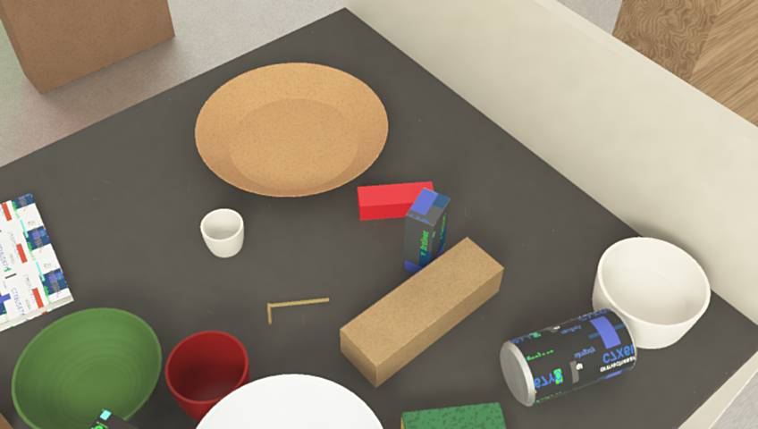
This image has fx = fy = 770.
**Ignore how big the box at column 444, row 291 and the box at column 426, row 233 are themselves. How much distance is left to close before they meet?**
0.8 centimeters.

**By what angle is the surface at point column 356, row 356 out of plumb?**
0 degrees.

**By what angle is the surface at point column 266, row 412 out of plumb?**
10 degrees.

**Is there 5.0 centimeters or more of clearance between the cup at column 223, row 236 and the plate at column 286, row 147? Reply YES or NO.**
NO.

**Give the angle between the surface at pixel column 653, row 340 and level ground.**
83 degrees.

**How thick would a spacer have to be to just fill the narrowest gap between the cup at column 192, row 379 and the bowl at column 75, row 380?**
1.0 centimeters.

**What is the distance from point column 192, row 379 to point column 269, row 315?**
10.7 centimeters.

